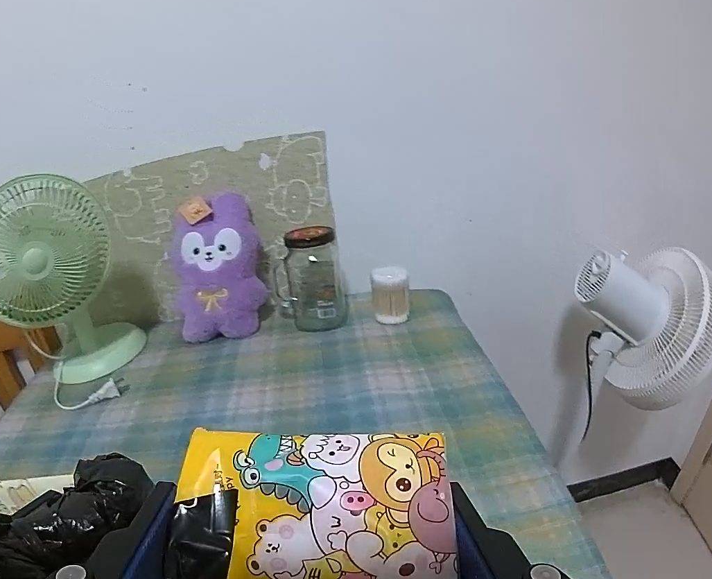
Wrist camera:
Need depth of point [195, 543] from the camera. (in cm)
about 8.4 cm
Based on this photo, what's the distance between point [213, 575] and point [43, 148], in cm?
about 77.0 cm
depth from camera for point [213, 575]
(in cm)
about 7.9 cm
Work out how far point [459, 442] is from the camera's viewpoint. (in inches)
about 15.1 in
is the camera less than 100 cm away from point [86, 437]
yes
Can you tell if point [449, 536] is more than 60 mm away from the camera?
yes
